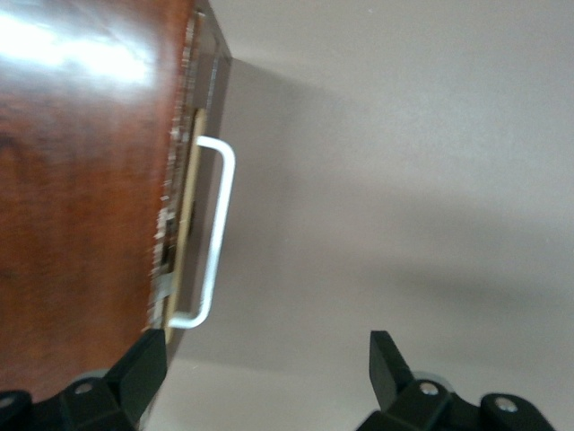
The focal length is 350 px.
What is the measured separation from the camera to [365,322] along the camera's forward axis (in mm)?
493

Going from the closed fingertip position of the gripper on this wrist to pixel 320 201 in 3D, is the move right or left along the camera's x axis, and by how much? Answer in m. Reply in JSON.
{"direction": "right", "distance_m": 0.050}

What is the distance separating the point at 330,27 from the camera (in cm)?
40.5

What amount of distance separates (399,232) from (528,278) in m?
0.21

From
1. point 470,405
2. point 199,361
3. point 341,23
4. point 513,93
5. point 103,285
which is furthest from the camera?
point 199,361

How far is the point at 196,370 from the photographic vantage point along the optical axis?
0.49 m

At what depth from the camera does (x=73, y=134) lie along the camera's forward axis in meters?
0.21

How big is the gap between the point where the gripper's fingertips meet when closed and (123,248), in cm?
12.9

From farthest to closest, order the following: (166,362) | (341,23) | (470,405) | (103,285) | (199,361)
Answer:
(199,361) > (341,23) > (103,285) > (166,362) > (470,405)

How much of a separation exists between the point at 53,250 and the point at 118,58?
0.431 ft

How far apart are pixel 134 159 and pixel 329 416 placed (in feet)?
1.58

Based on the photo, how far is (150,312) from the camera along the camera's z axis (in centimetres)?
24.5

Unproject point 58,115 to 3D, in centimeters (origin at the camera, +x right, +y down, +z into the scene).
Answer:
(-14.2, -6.4, 21.1)

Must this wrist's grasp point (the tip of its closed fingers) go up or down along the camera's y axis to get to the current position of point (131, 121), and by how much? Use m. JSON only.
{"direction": "up", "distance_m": 0.123}

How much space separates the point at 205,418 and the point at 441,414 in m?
0.51

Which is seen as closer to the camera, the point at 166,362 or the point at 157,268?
the point at 166,362

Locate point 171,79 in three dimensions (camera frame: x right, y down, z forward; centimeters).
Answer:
(-7.2, -8.5, 21.0)

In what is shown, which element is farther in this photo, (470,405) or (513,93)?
(513,93)

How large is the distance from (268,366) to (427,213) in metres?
0.31

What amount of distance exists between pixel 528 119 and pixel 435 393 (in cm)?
46.8

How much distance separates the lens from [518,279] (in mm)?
493

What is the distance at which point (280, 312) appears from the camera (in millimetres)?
481

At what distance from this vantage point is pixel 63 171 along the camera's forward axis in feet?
0.72

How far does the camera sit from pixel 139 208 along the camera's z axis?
0.23 metres

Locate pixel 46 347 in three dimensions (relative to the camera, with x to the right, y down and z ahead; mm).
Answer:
(-174, 92, 246)

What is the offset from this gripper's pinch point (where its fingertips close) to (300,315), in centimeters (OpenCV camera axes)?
(2.5, 7.2, 32.1)

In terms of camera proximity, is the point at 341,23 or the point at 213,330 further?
the point at 213,330
